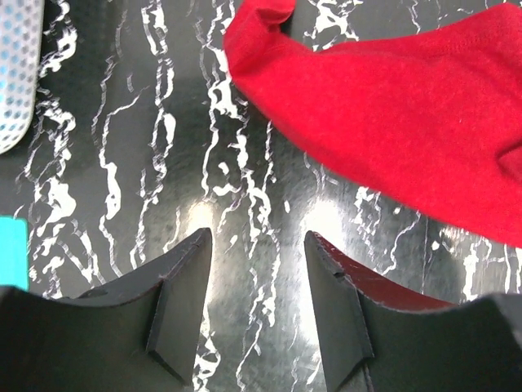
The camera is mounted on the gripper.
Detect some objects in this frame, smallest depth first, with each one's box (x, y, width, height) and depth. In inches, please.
white perforated plastic basket: [0, 0, 44, 154], 10.0 in
red cloth: [224, 0, 298, 247], 10.4 in
turquoise plastic object: [0, 216, 29, 75], 12.3 in

